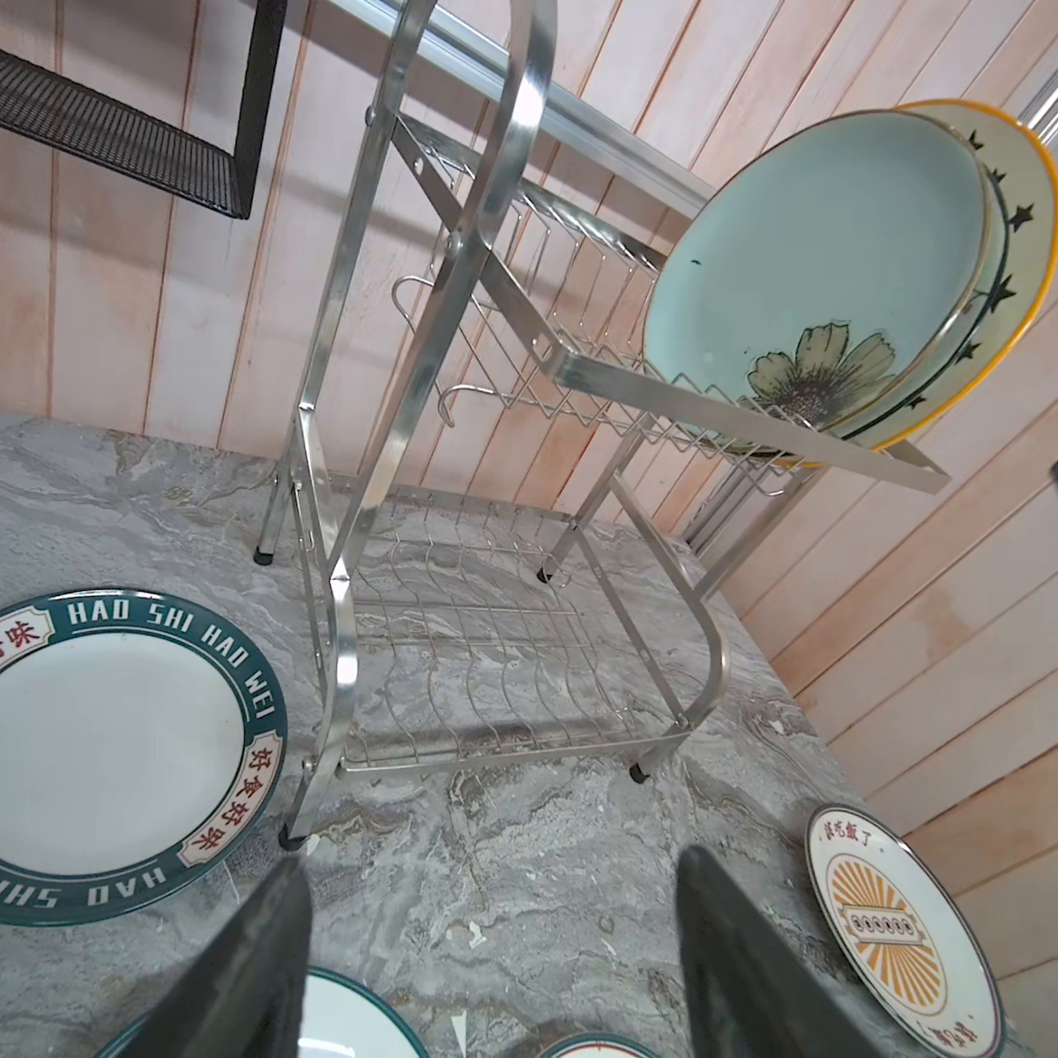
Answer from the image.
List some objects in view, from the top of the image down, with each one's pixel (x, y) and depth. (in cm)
1. light blue flower plate: [848, 261], 34.7 cm
2. metal dish rack: [449, 633], 54.3 cm
3. white orange patterned plate: [904, 935], 53.1 cm

